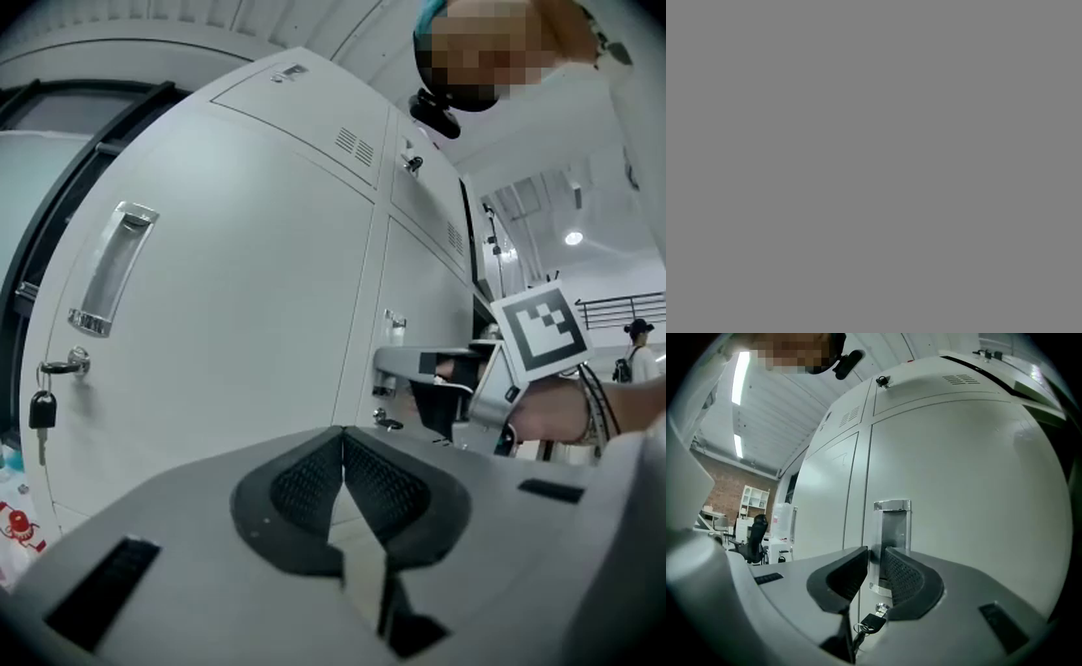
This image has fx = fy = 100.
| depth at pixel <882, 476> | 0.117 m. |
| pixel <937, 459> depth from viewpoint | 0.087 m. |
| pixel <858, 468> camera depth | 0.142 m. |
